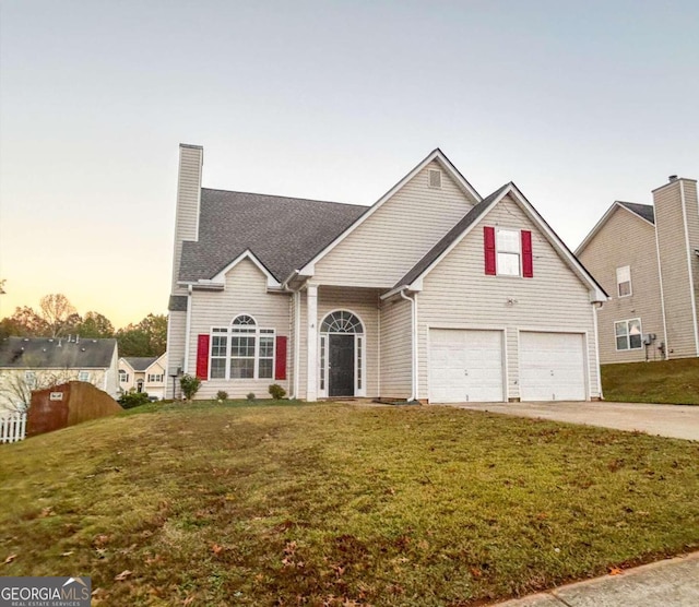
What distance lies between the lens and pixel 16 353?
131 ft

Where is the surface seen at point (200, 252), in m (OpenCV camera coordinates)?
(-5.28, -1.80, 16.91)

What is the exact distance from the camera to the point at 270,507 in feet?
14.0

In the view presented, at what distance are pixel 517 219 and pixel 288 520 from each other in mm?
13158

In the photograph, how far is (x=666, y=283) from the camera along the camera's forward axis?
2148 centimetres

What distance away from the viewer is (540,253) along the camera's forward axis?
15.0 metres

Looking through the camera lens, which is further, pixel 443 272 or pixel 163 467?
pixel 443 272

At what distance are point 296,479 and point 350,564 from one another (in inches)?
75.1

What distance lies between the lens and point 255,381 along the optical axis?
15617mm

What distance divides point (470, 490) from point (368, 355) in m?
11.4

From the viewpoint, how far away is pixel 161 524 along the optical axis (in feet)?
13.0

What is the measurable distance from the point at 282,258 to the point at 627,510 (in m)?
14.5

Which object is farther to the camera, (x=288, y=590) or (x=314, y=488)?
(x=314, y=488)

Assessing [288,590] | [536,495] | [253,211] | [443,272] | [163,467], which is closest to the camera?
[288,590]

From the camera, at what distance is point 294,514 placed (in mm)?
4070

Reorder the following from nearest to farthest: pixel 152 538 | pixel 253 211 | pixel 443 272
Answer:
1. pixel 152 538
2. pixel 443 272
3. pixel 253 211

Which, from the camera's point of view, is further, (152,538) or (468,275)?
(468,275)

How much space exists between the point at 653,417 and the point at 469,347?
522 centimetres

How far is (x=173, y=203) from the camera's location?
21594 millimetres

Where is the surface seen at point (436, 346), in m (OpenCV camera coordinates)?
(2.53, 1.26, 13.89)

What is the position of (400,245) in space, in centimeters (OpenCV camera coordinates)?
(166, -191, 1558)

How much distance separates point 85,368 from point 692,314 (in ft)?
140

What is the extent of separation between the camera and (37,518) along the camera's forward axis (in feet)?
14.0
